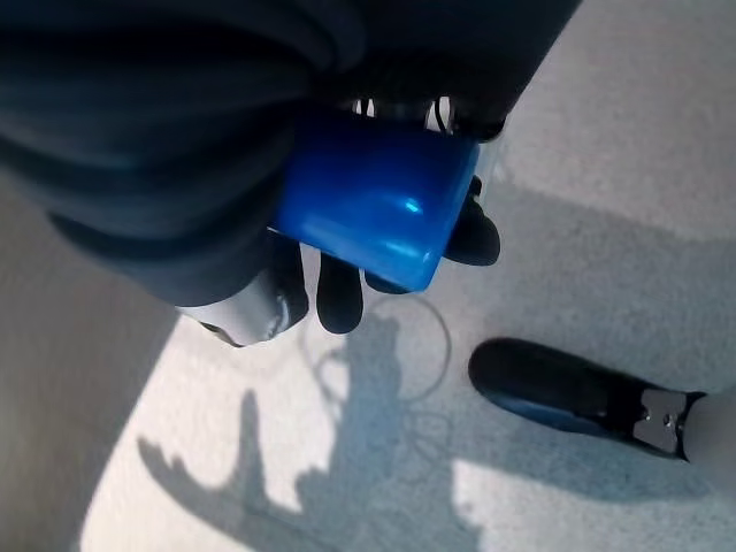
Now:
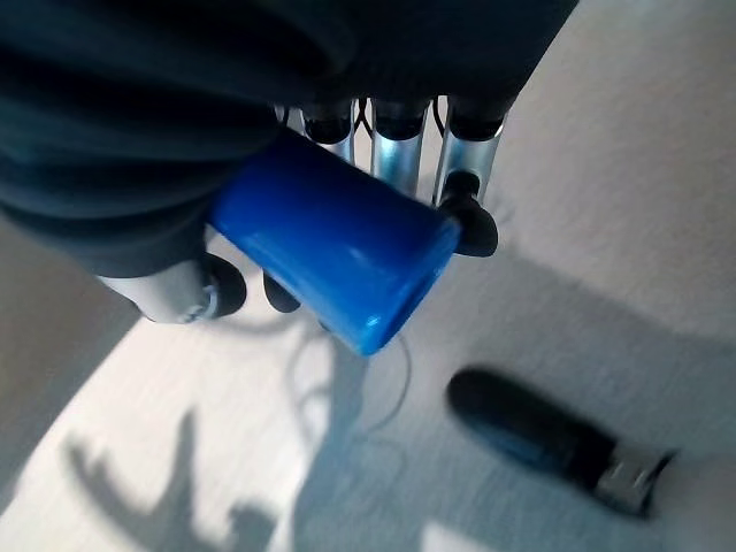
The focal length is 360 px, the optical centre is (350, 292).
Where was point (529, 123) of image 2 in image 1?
hidden
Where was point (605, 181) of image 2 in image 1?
[586, 115]
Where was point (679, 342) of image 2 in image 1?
[692, 264]
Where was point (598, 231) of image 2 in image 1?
[589, 170]
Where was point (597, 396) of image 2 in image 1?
[619, 337]
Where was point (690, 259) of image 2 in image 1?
[689, 176]
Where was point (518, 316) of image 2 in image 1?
[524, 277]
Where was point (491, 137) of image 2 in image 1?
on the gripper
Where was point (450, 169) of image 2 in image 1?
moved
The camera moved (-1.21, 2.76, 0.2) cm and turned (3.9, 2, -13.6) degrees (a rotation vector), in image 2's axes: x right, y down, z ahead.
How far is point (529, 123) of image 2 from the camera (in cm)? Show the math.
Same point in image 1: hidden, so can't triangulate
Estimated depth ≈ 46.1 cm
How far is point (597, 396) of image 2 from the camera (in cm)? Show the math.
Same point in image 1: (619, 337)
Lens distortion: small
With the camera's turn undone = (619, 337) rotated by (-3.9, -2, 13.6) degrees = (584, 421)
Shift in y = 421 - 396 = 25 px
Pixels from centre = 421 - 292 = 129 px
Depth = (focal length * move down - pixels from centre * move ahead) / shift = (360 * 2.76 - 129 * 0.2) / 25 = (993.6 - 25.8) / 25 = 967.8 / 25 = 38.7 cm
